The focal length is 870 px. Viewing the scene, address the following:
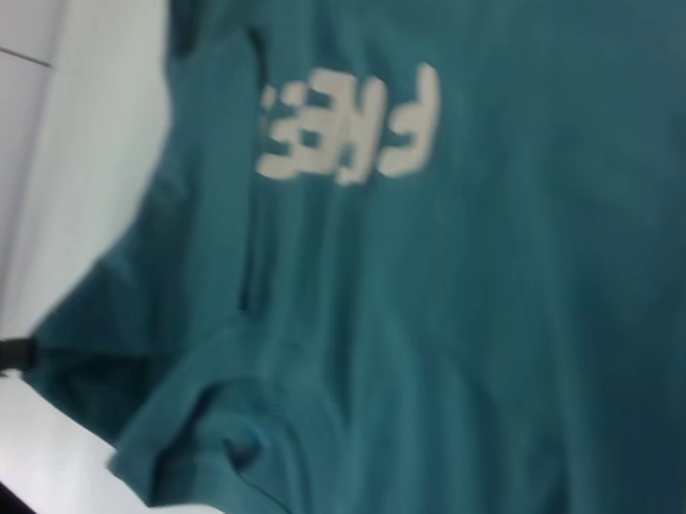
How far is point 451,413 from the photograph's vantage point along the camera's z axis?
1.088ft

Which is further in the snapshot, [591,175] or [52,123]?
[52,123]

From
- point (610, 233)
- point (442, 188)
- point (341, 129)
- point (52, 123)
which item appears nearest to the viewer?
point (610, 233)

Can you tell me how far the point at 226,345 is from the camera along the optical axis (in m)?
0.482

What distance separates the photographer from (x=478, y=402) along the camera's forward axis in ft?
1.057

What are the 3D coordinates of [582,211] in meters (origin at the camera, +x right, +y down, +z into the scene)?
(0.082, -0.016, 0.302)

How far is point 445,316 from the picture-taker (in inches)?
13.65

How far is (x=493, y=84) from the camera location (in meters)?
0.357

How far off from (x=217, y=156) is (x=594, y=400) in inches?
13.12

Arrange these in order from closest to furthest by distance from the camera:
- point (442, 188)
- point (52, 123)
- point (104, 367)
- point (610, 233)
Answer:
point (610, 233), point (442, 188), point (104, 367), point (52, 123)

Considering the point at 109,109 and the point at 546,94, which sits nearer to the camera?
the point at 546,94

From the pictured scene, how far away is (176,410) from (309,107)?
18.7cm

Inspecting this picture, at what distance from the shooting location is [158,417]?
0.507 m

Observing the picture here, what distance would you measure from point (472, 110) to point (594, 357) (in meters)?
0.127

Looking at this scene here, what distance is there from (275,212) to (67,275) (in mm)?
374

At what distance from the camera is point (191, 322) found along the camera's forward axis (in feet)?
1.737

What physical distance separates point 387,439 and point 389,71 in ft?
0.573

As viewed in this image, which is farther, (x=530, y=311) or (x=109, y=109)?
(x=109, y=109)

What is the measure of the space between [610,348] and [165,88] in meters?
0.489

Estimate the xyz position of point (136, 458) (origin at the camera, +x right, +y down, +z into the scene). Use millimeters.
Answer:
(-120, 117, 505)

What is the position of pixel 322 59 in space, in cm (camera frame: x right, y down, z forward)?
(-1.1, -10.5, 47.3)

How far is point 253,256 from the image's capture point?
1.594ft

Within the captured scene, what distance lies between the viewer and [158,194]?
59.0 centimetres
